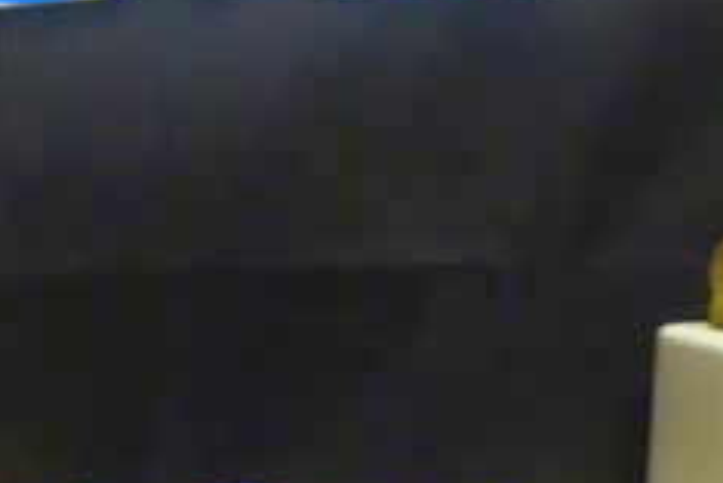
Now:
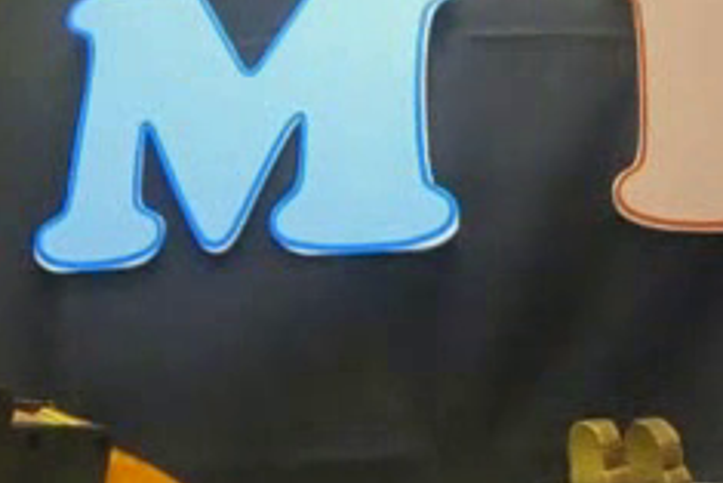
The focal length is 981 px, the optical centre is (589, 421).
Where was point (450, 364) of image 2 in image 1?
[540, 143]
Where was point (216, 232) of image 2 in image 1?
out of view
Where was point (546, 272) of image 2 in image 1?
[675, 36]
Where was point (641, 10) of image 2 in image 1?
out of view
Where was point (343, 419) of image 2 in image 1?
[381, 215]
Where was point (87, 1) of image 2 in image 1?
out of view
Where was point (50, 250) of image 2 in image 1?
out of view
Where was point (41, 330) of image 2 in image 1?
out of view
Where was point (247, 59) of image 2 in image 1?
out of view
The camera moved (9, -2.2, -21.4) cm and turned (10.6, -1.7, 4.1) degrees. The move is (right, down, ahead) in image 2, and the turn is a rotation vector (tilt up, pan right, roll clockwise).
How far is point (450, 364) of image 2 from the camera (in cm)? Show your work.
Match in image 1: (540, 143)
Lens distortion: too large to triangulate
Estimated depth ≈ 78.7 cm
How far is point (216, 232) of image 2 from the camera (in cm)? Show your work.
Match in image 1: out of view, so can't triangulate
Estimated depth ≈ 75.4 cm
